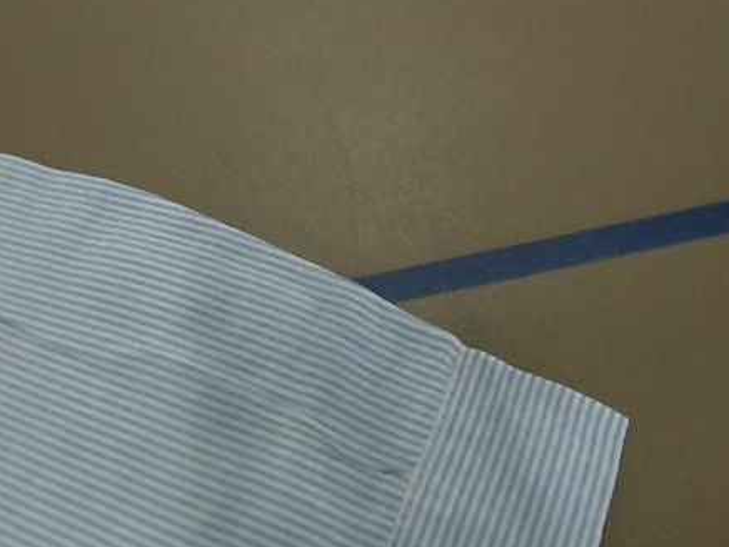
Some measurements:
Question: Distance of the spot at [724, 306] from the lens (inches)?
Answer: Approximately 7.8 in.

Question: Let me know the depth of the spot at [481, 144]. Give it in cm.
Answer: Close to 23.2 cm.

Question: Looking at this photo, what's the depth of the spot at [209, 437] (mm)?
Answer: Looks like 197 mm.

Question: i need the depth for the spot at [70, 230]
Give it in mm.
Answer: Around 232 mm.

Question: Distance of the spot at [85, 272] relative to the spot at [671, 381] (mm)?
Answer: Approximately 162 mm.

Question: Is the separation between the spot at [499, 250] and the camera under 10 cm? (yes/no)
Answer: no

